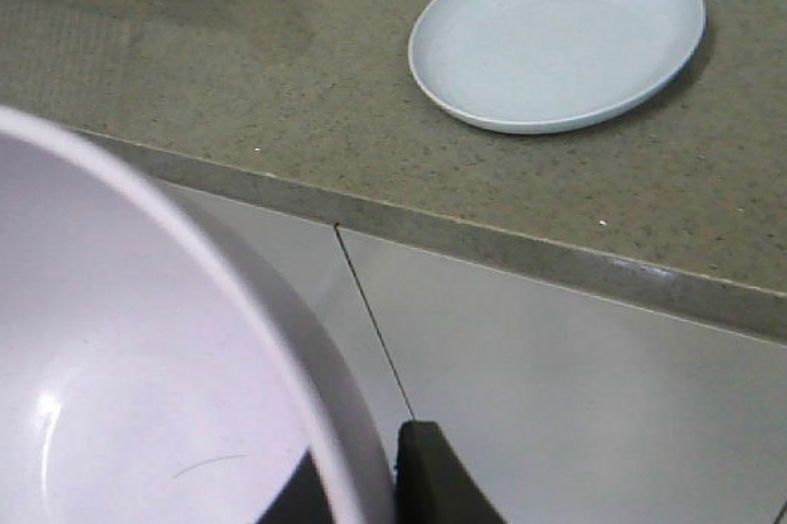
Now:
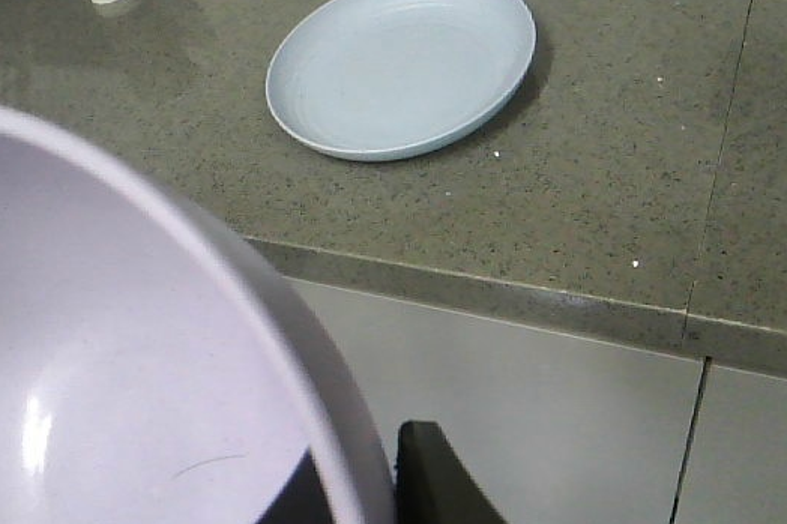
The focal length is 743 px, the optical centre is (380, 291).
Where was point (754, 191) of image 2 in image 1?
out of view
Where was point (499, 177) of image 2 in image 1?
[655, 159]
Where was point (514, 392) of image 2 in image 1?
[637, 383]
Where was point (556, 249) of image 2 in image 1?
[719, 238]
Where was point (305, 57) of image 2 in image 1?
[447, 24]
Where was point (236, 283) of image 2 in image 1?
moved
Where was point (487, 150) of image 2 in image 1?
[642, 131]
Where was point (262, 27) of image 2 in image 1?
out of view
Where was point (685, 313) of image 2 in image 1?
out of view
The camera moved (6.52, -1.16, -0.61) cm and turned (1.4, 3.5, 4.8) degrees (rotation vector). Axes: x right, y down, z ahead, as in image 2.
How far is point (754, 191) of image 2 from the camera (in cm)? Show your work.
Same point in image 1: out of view, so can't triangulate
Depth by eye ≈ 48.3 cm
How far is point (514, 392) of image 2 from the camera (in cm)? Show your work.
Same point in image 1: (637, 383)
Lens distortion: small
With the camera's turn undone = (637, 383) rotated by (-1.4, -3.5, -4.8) degrees = (595, 380)
Parallax in x = 595 − 514 = 81 px
Pixels from centre = 595 − 380 = 215 px
Depth = (focal length × move right − pixels from centre × move ahead) / parallax = (743 × 6.52 − 215 × (-0.61)) / 81 = (4844.36 − (-131.15)) / 81 = 4975.51 / 81 = 61.4 cm
